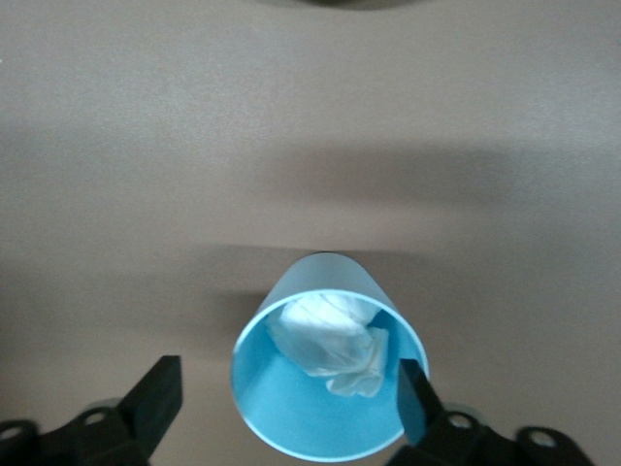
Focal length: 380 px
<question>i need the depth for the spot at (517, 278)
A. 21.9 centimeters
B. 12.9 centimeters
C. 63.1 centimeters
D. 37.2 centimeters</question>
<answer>A</answer>
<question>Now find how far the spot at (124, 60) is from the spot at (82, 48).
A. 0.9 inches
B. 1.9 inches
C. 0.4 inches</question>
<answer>A</answer>
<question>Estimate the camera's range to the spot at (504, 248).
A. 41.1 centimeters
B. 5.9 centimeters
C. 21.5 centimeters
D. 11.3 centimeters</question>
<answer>C</answer>
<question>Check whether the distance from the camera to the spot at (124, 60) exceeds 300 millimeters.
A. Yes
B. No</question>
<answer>B</answer>
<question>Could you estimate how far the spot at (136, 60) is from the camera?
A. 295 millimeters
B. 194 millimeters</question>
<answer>B</answer>
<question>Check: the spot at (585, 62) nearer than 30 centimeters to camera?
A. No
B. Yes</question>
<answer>B</answer>
